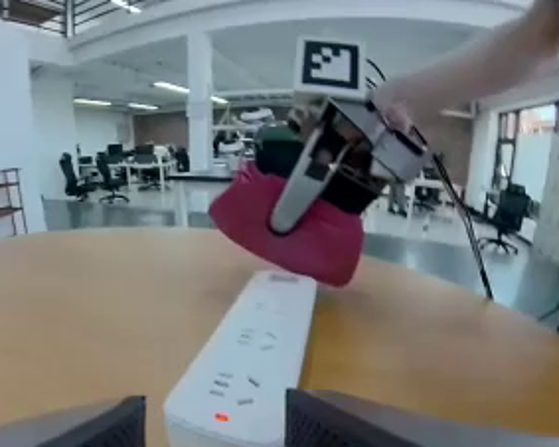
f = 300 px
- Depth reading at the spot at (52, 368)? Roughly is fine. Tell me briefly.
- Estimated at 15 centimetres.
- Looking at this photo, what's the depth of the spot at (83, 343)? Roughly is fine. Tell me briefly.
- The camera is 19 centimetres from the spot at (83, 343).
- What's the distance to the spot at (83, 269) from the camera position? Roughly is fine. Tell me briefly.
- Roughly 31 centimetres from the viewpoint.
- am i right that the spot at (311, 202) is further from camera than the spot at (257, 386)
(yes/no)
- yes
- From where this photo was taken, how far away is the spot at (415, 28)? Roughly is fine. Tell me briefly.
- Close to 336 centimetres.
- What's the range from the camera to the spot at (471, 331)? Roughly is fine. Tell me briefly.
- It's about 26 centimetres away.
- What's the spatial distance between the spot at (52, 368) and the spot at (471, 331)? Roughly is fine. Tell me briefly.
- I'd say 35 centimetres.
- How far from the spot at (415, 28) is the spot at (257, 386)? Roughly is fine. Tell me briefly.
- Straight line: 444 centimetres.
